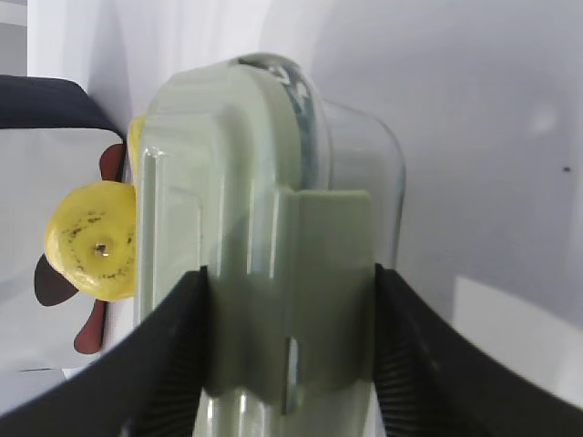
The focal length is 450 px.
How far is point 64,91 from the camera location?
1.272 feet

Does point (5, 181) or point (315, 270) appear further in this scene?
point (5, 181)

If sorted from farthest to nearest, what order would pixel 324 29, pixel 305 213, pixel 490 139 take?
pixel 324 29 → pixel 490 139 → pixel 305 213

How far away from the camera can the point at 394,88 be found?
14.9cm

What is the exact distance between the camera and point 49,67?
0.58m

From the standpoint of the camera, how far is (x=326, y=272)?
3.82 inches

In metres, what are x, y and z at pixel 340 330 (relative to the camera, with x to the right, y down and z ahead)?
(0.010, 0.029, 0.100)

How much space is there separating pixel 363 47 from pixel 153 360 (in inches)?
4.98

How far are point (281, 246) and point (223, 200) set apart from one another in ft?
0.06

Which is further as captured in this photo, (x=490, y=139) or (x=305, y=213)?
(x=490, y=139)

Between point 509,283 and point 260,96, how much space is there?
8.3 cm

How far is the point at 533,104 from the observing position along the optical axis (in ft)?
0.38

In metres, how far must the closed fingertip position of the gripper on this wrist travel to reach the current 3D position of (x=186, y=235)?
0.04

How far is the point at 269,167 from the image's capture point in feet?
0.32

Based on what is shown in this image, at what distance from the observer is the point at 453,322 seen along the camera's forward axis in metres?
0.14

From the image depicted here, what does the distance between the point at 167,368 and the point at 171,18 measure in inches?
10.13

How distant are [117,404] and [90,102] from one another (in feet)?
1.25

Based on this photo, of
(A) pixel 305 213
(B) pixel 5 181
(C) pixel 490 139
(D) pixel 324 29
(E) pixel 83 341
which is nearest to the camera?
(A) pixel 305 213

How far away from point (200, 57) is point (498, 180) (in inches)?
7.33

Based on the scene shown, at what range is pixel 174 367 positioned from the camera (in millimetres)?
79

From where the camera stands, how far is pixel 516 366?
0.400ft

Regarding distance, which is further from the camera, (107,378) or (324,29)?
(324,29)

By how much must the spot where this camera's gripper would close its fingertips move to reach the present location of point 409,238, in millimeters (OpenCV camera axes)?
(39, -14, 26)

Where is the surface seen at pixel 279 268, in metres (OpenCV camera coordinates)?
(-0.003, 0.014, 0.094)

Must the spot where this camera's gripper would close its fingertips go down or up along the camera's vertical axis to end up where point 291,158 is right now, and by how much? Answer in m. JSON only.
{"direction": "up", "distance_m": 0.035}

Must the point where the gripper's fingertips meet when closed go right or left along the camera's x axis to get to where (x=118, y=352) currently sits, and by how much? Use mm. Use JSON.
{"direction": "left", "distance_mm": 29}

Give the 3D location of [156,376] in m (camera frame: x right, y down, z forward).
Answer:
(-0.022, 0.027, 0.071)
